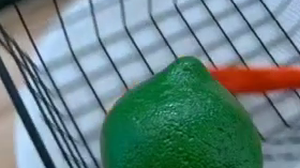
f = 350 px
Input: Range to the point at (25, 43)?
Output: 33.5 cm
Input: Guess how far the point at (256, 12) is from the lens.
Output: 36.5 cm
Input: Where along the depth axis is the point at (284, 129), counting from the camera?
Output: 31.8 cm
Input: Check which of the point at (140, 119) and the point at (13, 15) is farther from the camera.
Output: the point at (13, 15)
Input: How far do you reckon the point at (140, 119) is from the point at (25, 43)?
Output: 28.0 cm
